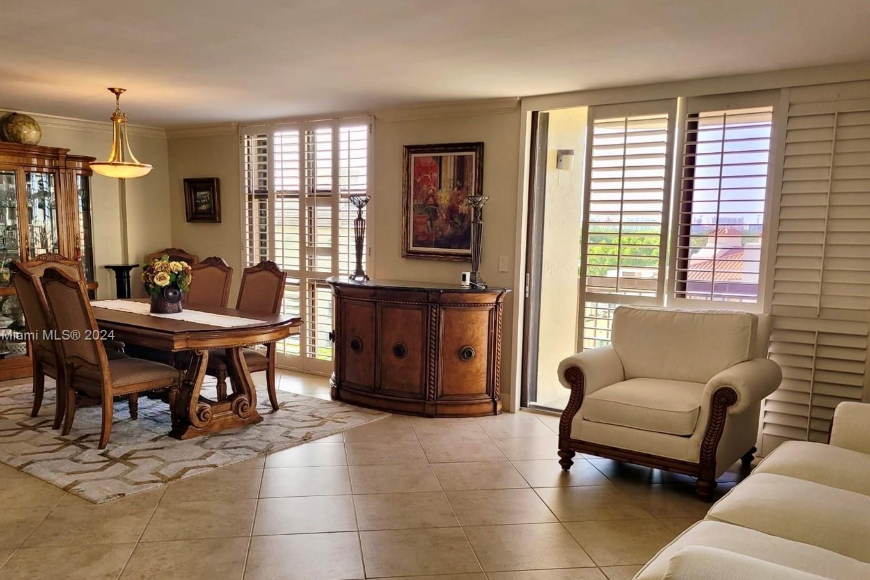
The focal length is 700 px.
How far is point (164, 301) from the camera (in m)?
4.891
